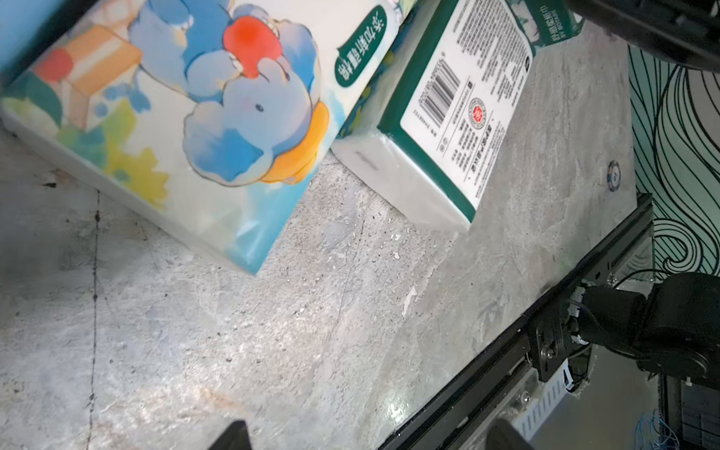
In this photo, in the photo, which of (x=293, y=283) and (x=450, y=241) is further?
(x=450, y=241)

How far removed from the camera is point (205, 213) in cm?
12.9

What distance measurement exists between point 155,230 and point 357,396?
16.3 centimetres

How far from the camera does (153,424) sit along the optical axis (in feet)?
0.57

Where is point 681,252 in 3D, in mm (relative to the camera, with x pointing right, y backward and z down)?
(552, -586, 45)

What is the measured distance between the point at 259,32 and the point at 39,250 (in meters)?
0.12

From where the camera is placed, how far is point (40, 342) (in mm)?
148

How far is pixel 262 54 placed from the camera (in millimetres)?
137

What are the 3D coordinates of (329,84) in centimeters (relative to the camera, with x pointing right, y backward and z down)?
(-1.3, -15.5, -5.7)

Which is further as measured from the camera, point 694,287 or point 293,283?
point 694,287

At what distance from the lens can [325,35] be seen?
15.3 centimetres

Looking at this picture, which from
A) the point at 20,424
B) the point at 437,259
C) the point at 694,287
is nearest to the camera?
the point at 20,424

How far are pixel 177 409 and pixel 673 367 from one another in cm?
40.6

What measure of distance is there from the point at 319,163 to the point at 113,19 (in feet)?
0.27

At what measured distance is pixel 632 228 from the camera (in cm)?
53.9

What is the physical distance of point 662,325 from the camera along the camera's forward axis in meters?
0.32

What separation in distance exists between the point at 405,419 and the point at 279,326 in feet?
0.44

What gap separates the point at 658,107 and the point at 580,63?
246 mm

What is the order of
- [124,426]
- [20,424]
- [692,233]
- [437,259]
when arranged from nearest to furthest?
[20,424], [124,426], [437,259], [692,233]

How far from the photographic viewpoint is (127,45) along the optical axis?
0.12m

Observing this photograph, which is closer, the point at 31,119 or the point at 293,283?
the point at 31,119

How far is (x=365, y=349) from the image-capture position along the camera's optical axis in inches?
9.69

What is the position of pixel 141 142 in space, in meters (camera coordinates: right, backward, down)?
(-0.071, -0.118, -0.025)
